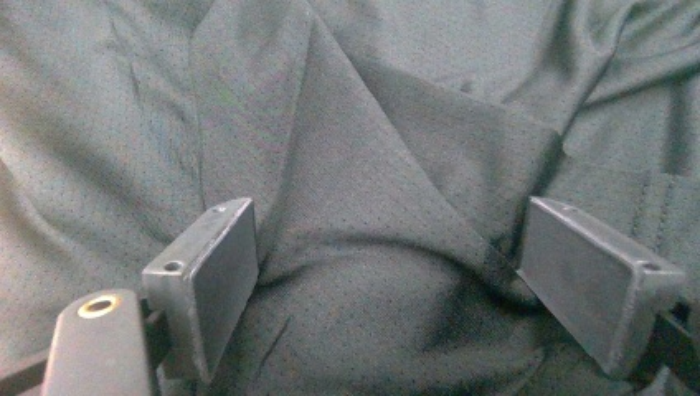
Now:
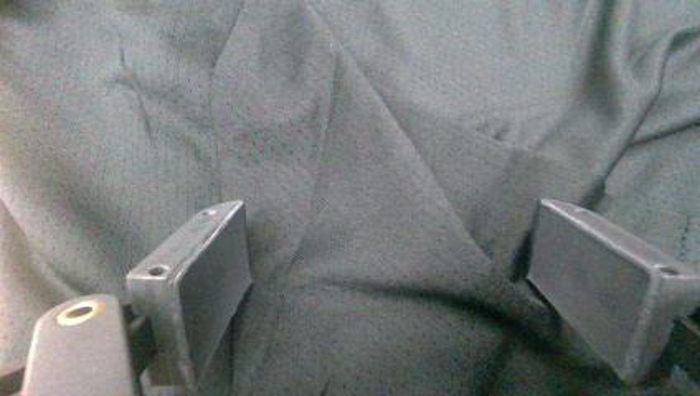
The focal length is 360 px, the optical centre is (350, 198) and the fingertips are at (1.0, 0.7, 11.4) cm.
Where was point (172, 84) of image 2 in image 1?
[156, 49]
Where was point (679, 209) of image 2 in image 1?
[633, 166]
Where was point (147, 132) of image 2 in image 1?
[135, 94]
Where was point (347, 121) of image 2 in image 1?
[318, 81]
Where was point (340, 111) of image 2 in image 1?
[313, 73]
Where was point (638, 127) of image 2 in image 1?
[591, 91]
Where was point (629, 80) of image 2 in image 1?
[588, 45]
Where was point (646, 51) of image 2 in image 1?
[606, 20]
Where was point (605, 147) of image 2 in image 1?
[562, 109]
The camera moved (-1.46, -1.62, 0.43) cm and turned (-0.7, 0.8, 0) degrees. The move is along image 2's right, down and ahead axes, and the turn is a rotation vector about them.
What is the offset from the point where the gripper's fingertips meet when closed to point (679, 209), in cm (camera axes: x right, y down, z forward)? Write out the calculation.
Same point in image 1: (633, 166)
Lens distortion: small
Without the rotation = (633, 166) rotated by (0.7, -0.8, 0) degrees = (625, 162)
Disparity in x = 625 - 679 = -54 px
Pixels from centre = 625 - 350 = 275 px
Depth = (focal length * move right - pixels from centre * move ahead) / disparity = (360 * (-1.46) - 275 * 0.43) / (-54) = (-525.6 - 118.25) / (-54) = -643.85 / (-54) = 11.9 cm
Right of the camera = (x - centre x) * depth / focal length = (679 - 350) * 11.9 / 360 = 10.9 cm
Down from the camera = (y - centre y) * depth / focal length = (209 - 198) * 11.9 / 360 = 0.4 cm
From the fingertips = (right, down, depth) - fingertips = (10.9, 0.4, 11.9) - (1.0, 0.7, 11.4) = (9.9, -0.3, 0.5) cm
Is that point where the fingertips would close? no
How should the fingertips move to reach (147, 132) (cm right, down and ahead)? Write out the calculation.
Same point in image 1: (135, 94)
Lens distortion: small
Without the rotation = (135, 94) rotated by (0.7, -0.8, 0) degrees = (127, 88)
Disparity in y = 88 - 132 = -44 px
Pixels from centre = 88 - 198 = -110 px
Depth = (focal length * move down - pixels from centre * move ahead) / disparity = (360 * (-1.62) - (-110) * 0.43) / (-44) = (-583.2 - (-47.3)) / (-44) = -535.9 / (-44) = 12.2 cm
Right of the camera = (x - centre x) * depth / focal length = (147 - 350) * 12.2 / 360 = -6.9 cm
Down from the camera = (y - centre y) * depth / focal length = (132 - 198) * 12.2 / 360 = -2.2 cm
From the fingertips = (right, down, depth) - fingertips = (-6.9, -2.2, 12.2) - (1.0, 0.7, 11.4) = (-7.9, -2.9, 0.8) cm
Is that point where the fingertips would close? no
